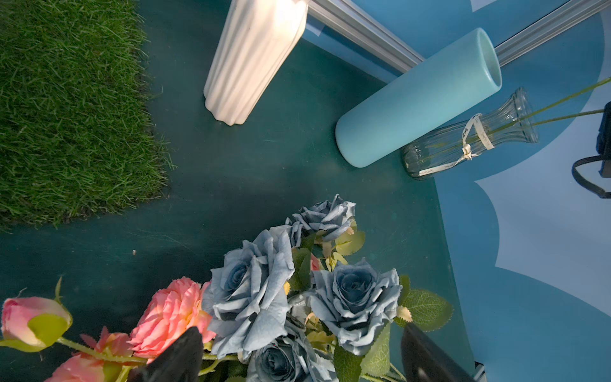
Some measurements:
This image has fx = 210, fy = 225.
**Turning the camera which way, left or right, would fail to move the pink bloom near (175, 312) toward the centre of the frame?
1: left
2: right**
2

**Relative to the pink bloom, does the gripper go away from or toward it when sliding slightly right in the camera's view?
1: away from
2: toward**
1

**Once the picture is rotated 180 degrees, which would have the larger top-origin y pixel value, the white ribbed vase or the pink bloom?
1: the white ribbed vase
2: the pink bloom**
1

